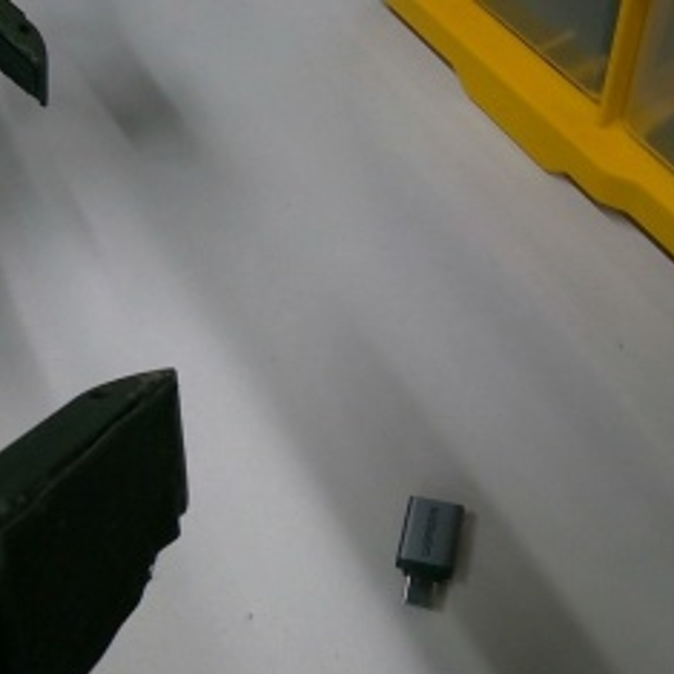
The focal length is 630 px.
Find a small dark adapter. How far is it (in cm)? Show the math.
Location: (428, 549)
Edges: (417, 602), (437, 501)
Size in the image = √((437 - 417)² + (602 - 501)²) = 103 px
Physical size ≈ 2.6 cm
Depth = focal length × physical size / size in the image = 630 × 2.6 / 103 = 15.9 cm
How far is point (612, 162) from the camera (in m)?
0.187
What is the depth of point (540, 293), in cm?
19.6
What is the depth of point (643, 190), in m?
0.183
